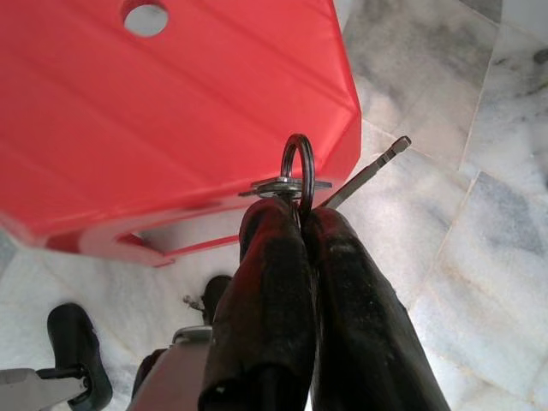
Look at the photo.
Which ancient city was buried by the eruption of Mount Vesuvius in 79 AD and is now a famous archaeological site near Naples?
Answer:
The city was Pompeii.
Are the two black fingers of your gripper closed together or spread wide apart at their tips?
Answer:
Closed together
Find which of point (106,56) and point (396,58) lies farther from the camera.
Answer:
point (396,58)
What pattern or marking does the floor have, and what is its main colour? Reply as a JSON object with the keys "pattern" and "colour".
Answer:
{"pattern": "marble-like veining", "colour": "white and grey"}
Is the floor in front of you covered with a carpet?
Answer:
No, it's tiled.
